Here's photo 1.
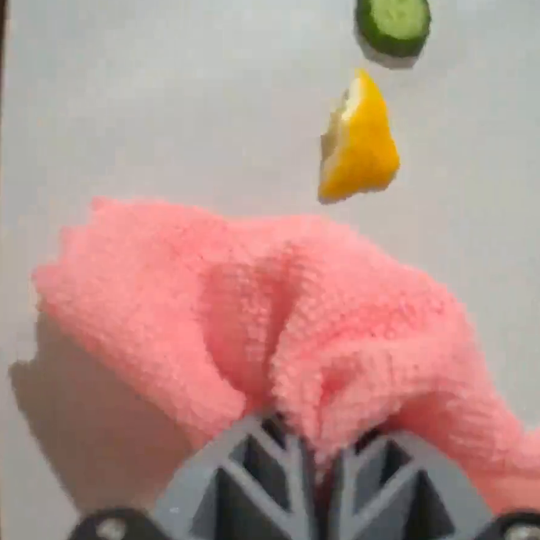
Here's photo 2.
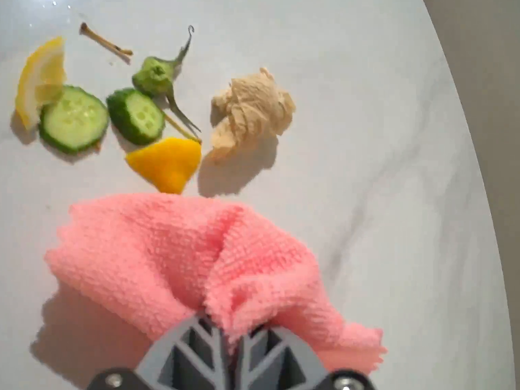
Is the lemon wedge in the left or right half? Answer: Left.
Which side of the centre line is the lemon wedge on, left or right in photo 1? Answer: Right.
